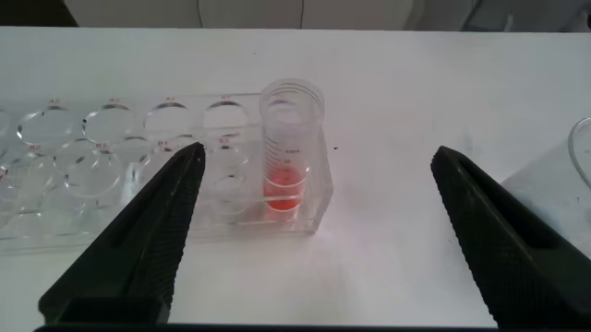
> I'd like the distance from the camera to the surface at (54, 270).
Estimated at 8.1 inches.
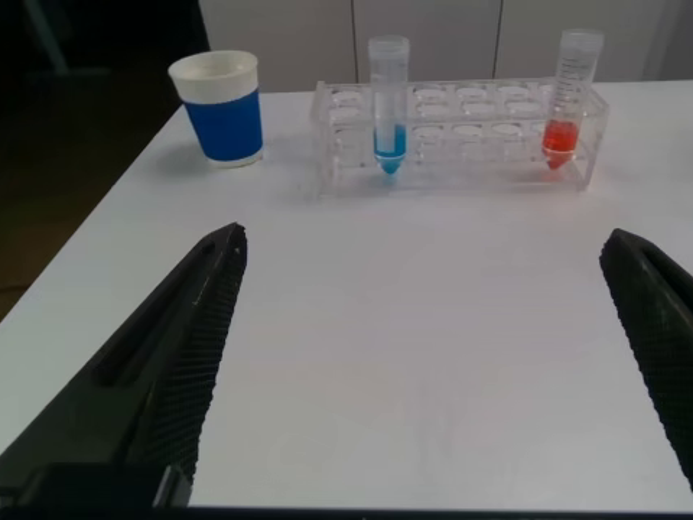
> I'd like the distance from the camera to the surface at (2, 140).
Estimated at 93.4 inches.
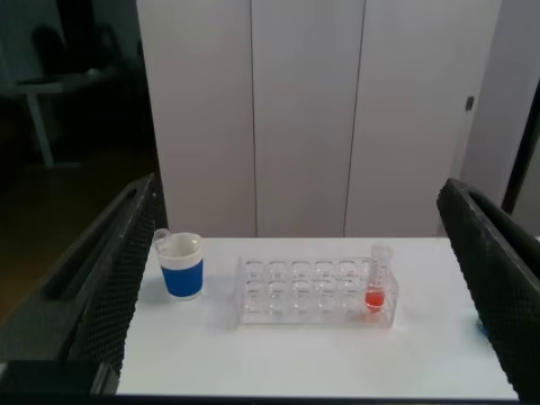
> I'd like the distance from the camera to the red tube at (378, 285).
Estimated at 21.0 inches.
